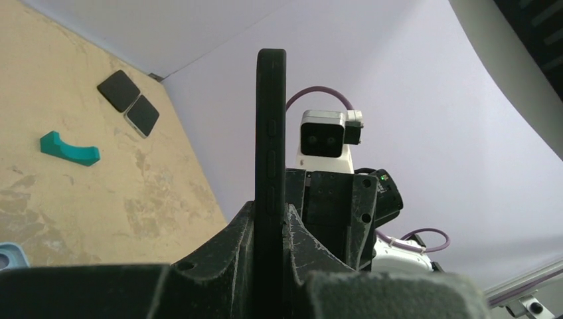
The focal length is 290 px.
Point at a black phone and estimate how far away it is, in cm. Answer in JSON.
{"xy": [141, 115], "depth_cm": 69.3}
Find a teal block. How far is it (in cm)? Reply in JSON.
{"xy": [83, 155], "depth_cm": 44.8}
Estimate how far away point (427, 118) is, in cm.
82.4
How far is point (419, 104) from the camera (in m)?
0.83
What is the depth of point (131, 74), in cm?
77.1
